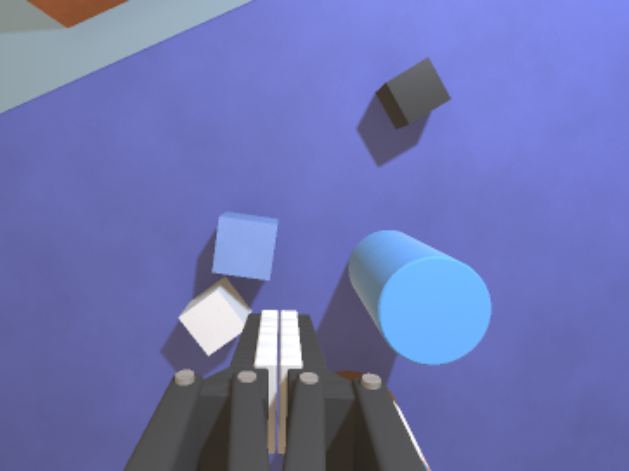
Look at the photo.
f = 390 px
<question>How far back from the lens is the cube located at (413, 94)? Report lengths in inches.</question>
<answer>7.8 inches</answer>
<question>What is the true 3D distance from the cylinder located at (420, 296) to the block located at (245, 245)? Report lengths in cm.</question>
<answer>9.0 centimetres</answer>
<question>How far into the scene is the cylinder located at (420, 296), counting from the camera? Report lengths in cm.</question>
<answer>16.3 centimetres</answer>
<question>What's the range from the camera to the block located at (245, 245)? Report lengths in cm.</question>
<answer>20.2 centimetres</answer>
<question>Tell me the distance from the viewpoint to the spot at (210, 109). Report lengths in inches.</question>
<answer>8.5 inches</answer>
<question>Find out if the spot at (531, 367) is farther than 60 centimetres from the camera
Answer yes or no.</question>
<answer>No</answer>
